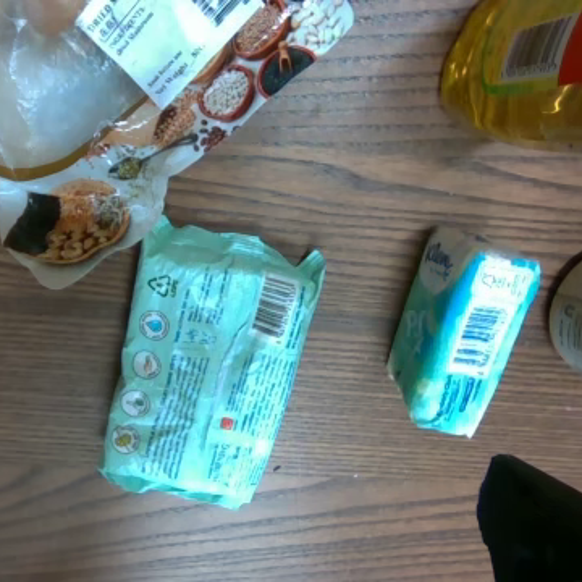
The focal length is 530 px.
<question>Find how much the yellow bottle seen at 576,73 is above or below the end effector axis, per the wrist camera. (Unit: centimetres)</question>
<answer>6 centimetres up</answer>
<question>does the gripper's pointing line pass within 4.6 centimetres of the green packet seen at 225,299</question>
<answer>yes</answer>
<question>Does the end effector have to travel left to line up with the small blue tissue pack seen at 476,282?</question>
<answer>no</answer>
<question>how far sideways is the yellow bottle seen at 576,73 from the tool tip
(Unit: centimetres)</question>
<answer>9 centimetres right</answer>
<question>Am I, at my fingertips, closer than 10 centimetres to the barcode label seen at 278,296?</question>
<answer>no</answer>
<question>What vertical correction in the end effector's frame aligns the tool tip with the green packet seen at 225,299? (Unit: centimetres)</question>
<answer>3 centimetres down</answer>
